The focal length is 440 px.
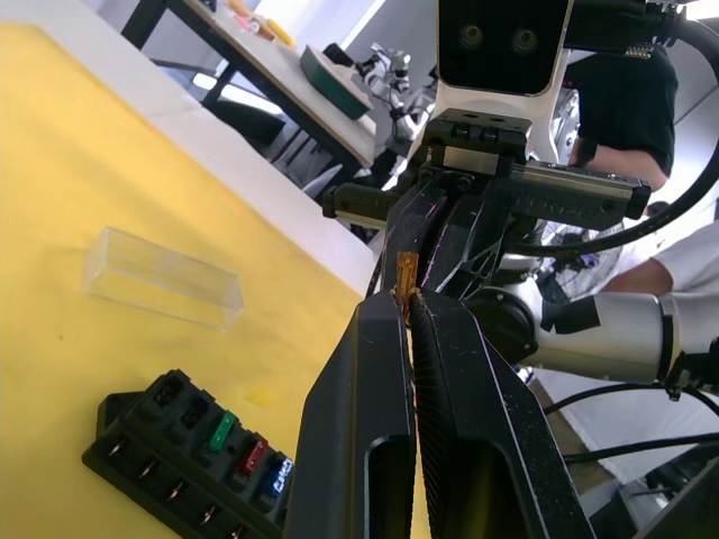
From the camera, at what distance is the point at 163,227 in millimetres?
350

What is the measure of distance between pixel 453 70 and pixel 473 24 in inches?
0.62

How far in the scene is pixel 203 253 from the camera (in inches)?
14.19

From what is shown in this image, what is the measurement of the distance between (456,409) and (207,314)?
0.878 ft

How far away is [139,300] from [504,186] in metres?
0.225

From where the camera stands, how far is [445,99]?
159 mm

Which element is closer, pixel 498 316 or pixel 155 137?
pixel 498 316

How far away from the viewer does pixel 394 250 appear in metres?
0.128

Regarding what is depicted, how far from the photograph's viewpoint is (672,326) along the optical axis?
0.309 m

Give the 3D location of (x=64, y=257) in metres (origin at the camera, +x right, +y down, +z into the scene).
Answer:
(-0.173, -0.005, 0.260)

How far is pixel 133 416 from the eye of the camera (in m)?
0.183

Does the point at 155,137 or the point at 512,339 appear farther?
the point at 155,137

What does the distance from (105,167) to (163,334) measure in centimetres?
17.6

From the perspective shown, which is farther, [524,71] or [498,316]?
[498,316]

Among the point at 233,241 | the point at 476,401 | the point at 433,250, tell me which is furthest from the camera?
the point at 233,241

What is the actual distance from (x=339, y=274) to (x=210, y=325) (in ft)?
0.822

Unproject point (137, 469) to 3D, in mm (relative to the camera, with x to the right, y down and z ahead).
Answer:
(-91, 84, 181)

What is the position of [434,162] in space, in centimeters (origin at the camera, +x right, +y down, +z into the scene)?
(2.7, -3.7, 15.8)

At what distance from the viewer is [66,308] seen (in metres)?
0.236

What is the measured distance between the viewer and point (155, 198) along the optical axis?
1.230 ft

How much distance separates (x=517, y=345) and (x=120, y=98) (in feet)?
1.518

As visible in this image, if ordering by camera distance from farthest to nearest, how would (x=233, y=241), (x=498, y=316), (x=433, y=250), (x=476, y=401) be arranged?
(x=233, y=241) → (x=498, y=316) → (x=433, y=250) → (x=476, y=401)

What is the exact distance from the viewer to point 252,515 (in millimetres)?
185
